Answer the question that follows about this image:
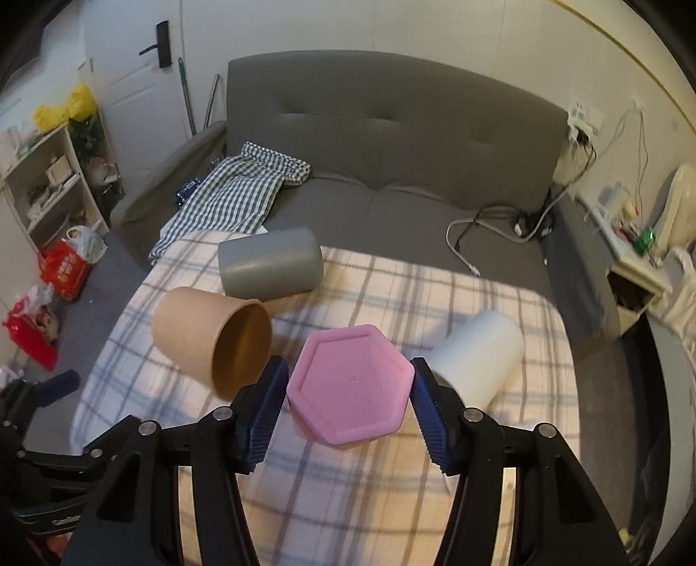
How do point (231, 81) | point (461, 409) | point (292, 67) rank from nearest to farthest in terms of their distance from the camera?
point (461, 409) → point (292, 67) → point (231, 81)

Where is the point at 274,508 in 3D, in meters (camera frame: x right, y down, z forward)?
(-0.060, 0.175, 0.159)

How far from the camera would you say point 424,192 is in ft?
2.599

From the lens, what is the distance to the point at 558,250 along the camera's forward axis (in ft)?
1.996

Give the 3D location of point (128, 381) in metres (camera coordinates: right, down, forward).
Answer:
(-0.240, 0.097, 0.207)

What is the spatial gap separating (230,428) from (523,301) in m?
0.364

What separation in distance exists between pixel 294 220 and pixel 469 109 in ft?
1.976

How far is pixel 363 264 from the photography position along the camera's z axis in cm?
32.9

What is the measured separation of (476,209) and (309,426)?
0.868 m

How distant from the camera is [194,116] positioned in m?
0.818

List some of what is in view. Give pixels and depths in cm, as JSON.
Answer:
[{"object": "brown paper cup", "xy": [213, 340], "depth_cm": 16.5}, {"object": "grey cup", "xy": [270, 264], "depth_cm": 24.5}, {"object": "white cup", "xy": [476, 355], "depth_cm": 18.7}, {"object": "pink hexagonal cup", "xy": [350, 385], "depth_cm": 9.7}]

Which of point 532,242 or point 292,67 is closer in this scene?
point 292,67

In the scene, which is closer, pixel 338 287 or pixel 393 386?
pixel 393 386

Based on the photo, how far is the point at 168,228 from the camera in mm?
615

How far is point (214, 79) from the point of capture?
70.3 centimetres

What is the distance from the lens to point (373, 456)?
0.641ft

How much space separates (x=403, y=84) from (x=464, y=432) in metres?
0.823

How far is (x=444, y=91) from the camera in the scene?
563 mm
